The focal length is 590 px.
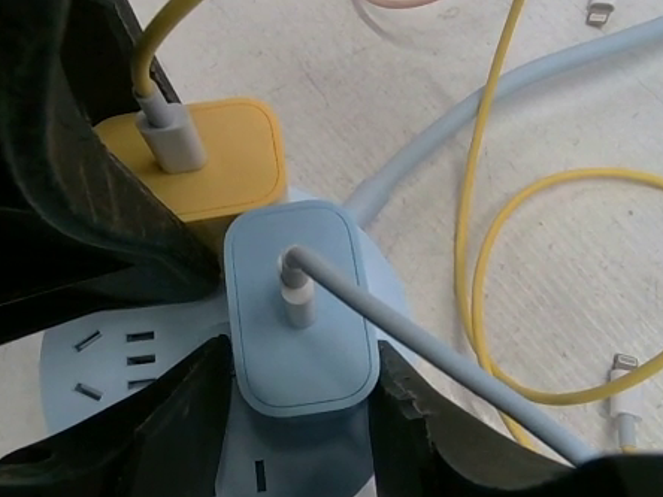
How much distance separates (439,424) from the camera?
0.089 m

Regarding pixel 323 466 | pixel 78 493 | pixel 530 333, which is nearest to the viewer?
pixel 78 493

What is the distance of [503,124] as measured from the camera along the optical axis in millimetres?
207

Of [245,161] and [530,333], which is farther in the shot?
[530,333]

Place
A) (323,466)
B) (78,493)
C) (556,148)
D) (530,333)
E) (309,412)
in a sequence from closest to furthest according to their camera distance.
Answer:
(78,493) → (309,412) → (323,466) → (530,333) → (556,148)

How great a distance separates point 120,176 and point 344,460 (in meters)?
0.089

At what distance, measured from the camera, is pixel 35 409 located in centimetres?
17.3

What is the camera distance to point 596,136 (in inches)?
8.10

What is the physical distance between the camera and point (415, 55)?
0.218m

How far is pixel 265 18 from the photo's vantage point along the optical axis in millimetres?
224

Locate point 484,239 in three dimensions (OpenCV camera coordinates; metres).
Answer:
(0.049, -0.003, 0.189)

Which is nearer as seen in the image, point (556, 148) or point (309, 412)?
point (309, 412)

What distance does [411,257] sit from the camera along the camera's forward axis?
190 millimetres

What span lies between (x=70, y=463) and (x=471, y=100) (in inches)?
7.10

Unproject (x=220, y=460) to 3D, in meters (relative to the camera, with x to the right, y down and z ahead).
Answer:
(-0.027, 0.052, 0.140)

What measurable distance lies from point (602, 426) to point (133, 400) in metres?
0.139

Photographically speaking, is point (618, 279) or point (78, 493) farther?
point (618, 279)

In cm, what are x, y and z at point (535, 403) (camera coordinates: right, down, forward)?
(6.1, 4.7, 17.4)

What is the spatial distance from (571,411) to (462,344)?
0.123 feet

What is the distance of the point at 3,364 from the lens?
178 millimetres

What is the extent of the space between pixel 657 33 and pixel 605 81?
3.0cm

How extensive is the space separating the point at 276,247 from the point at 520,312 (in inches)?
3.92

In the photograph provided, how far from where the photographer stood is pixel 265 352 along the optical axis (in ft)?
0.357
